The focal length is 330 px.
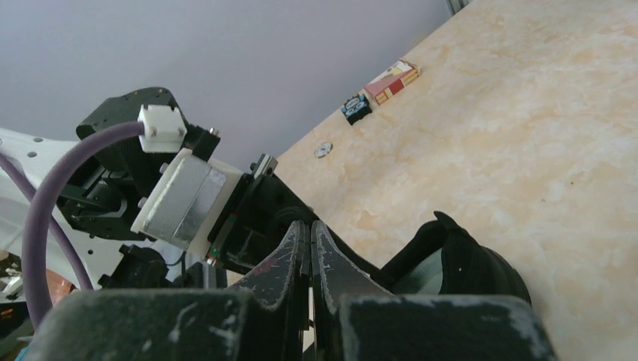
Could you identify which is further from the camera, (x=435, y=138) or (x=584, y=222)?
(x=435, y=138)

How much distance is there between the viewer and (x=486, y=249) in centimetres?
26.1

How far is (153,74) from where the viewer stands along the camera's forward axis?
0.623m

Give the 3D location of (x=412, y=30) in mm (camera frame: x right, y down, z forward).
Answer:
(210, -343, 728)

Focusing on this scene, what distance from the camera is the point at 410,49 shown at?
2.447 ft

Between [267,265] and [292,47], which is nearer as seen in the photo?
[267,265]

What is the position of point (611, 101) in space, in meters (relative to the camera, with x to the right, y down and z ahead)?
(0.313, -0.087, 0.345)

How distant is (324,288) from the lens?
0.250ft

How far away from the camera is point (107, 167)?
0.833 feet

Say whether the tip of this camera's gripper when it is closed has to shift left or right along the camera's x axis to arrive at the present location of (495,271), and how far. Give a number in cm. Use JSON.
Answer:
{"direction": "right", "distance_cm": 13.4}

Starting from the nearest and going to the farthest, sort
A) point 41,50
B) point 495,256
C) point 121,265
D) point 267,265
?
point 267,265 < point 495,256 < point 121,265 < point 41,50

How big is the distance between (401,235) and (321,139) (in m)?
0.319

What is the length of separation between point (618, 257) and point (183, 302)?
338 mm

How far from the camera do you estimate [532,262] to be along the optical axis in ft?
0.946

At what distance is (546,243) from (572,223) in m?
0.029

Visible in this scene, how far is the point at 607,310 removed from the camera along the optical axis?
23.8 cm

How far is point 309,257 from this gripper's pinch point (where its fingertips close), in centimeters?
4.4

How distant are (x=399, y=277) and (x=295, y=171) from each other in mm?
397

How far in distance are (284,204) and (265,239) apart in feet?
0.081

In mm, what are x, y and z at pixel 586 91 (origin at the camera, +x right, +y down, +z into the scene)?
(309, -106, 371)

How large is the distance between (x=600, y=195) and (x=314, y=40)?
22.09 inches

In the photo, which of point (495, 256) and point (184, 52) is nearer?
point (495, 256)

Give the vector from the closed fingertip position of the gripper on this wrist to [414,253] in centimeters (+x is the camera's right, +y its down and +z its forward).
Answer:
(8.2, 3.7, 11.6)

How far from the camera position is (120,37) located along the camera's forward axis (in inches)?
22.88

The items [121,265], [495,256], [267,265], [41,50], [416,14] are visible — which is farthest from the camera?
[416,14]

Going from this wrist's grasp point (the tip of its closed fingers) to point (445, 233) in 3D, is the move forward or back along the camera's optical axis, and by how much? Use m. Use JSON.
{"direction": "forward", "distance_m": 0.085}

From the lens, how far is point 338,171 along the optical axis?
1.800ft
